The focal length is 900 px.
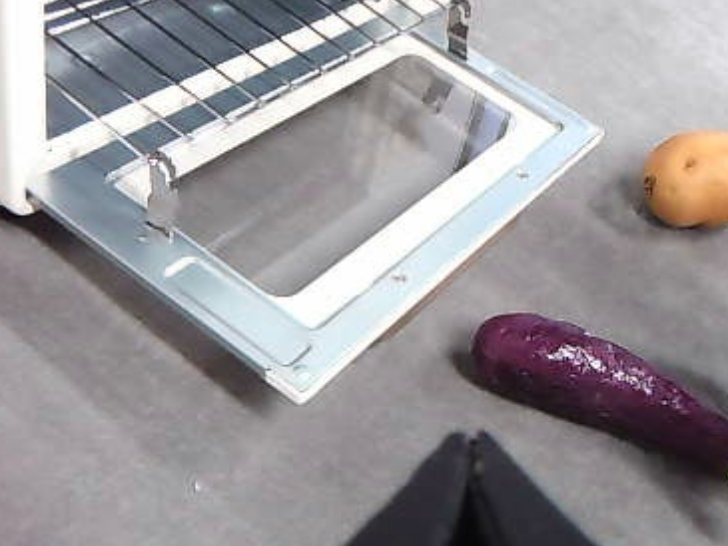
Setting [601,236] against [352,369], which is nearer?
[352,369]

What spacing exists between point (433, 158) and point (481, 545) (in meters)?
0.478

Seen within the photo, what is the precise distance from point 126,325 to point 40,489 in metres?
0.087

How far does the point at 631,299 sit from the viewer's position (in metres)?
0.526

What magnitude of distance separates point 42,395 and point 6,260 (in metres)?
0.077

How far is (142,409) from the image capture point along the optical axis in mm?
406

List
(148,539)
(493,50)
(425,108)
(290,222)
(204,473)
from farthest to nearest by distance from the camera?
(493,50), (425,108), (290,222), (204,473), (148,539)

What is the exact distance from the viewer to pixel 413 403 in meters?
0.440

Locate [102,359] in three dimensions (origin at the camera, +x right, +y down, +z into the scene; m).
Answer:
(-0.115, 0.039, 0.418)

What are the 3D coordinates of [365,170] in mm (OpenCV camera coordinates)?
(1, -62, 546)

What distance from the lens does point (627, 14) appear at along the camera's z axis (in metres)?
0.764

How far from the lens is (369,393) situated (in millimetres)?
438

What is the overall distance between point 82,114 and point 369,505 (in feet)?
0.745

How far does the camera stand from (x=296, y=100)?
20.32 inches

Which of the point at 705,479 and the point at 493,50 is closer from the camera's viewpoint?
the point at 705,479

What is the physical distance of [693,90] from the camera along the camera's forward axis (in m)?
0.706

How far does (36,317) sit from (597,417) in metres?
0.267

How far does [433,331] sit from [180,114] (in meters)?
0.171

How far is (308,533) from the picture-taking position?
15.09 inches

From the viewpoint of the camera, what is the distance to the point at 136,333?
0.431 m

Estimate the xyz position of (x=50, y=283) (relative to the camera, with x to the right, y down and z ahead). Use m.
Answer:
(-0.143, 0.005, 0.439)

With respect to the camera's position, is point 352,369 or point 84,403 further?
point 352,369

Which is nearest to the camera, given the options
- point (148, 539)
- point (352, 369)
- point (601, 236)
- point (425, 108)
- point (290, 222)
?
point (148, 539)
